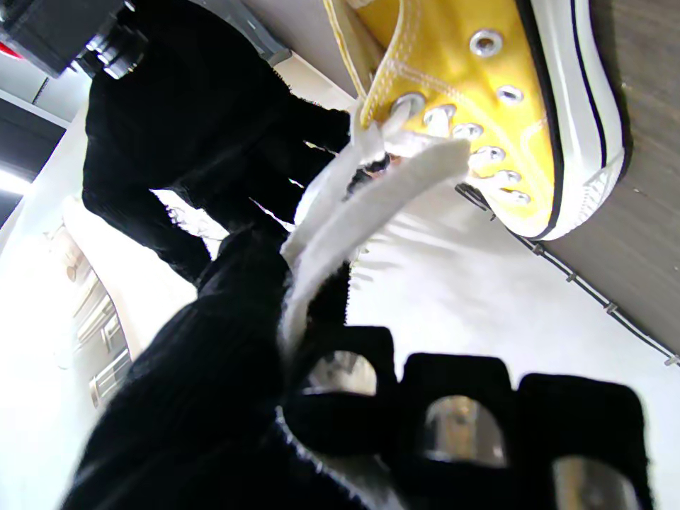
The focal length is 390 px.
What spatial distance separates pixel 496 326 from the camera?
0.432 m

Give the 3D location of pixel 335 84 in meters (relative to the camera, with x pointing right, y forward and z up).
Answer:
(-0.006, 0.686, 0.293)

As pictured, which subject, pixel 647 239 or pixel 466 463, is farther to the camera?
pixel 647 239

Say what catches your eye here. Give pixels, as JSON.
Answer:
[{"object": "white lace", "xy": [350, 213]}]

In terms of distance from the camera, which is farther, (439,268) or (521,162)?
(439,268)

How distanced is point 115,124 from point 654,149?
0.230 meters

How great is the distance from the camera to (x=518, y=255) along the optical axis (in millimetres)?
452

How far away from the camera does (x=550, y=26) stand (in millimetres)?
105

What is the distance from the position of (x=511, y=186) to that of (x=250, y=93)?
137mm

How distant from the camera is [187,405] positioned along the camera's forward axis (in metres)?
0.079

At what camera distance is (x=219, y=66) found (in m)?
0.193

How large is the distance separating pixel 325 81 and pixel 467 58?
0.640 m

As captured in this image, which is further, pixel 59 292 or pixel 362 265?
pixel 59 292

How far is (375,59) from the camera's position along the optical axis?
130mm

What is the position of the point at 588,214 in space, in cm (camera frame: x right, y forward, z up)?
(12.2, 18.4, 2.0)

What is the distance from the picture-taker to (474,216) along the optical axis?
1.616ft

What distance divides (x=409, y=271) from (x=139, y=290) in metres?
0.473

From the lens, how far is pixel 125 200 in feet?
0.649
